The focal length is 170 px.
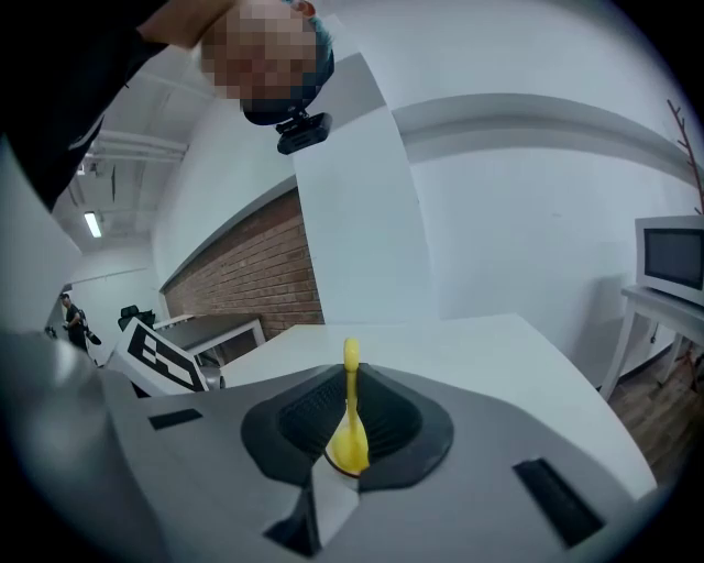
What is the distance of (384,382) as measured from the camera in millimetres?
81

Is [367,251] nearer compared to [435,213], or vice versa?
[367,251]

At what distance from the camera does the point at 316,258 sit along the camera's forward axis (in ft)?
1.89

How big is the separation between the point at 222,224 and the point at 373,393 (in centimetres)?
123.1

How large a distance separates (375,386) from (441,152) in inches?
28.94

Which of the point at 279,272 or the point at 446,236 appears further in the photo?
the point at 279,272

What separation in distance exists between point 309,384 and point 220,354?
6.919 ft

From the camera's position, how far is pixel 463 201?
0.49 m

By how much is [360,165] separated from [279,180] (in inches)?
15.72

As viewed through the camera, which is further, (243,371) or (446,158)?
(446,158)

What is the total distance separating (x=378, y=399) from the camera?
7.9cm

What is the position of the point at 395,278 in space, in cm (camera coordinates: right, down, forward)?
(11.8, -0.7, 47.8)

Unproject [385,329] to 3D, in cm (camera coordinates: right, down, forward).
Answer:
(9.0, 14.2, 47.5)

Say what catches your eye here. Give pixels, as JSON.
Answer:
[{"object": "microwave", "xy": [671, 258]}]

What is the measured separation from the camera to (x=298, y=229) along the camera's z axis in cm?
79.5

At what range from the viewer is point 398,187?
0.42 meters

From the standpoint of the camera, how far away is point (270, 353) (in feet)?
1.46

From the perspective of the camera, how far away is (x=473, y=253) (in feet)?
1.69
